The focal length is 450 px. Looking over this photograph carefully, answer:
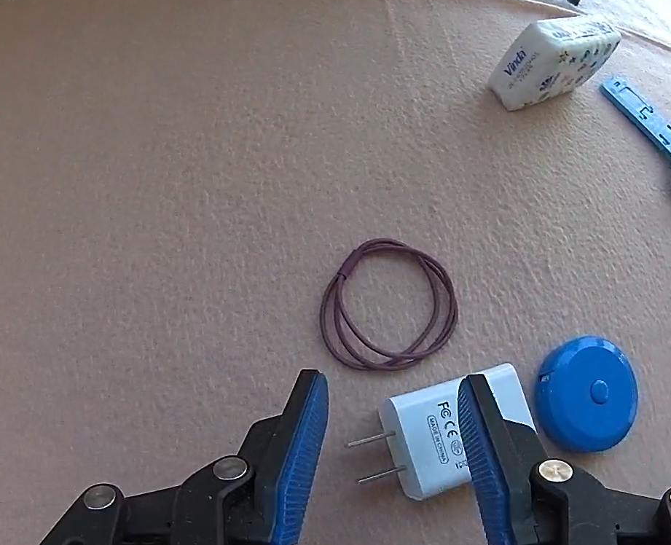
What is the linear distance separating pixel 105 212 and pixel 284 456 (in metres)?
0.137

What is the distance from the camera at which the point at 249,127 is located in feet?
0.636

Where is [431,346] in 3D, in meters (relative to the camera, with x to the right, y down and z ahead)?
(0.036, 0.028, 0.164)

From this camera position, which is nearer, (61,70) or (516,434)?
(516,434)

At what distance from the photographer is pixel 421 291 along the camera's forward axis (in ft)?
0.572

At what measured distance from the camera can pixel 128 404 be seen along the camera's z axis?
0.143 metres

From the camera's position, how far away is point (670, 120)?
256 millimetres

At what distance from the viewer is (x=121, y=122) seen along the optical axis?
18.7 cm

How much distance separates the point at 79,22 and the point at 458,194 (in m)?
0.246

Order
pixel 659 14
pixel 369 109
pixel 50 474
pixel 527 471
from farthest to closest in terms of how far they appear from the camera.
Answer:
pixel 659 14 > pixel 369 109 > pixel 50 474 > pixel 527 471

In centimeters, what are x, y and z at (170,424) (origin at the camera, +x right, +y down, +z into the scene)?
(-5.8, 5.2, 14.3)

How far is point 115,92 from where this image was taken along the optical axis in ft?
0.633

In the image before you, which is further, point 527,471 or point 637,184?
point 637,184

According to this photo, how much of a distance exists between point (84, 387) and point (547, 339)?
18.5cm

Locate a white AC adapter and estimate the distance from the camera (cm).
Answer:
(433, 438), 13.1 cm

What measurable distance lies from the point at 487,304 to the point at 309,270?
0.074 m

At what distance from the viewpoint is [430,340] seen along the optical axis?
0.168m

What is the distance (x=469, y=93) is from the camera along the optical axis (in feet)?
0.732

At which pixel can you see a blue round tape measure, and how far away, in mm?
(587, 402), 151 mm
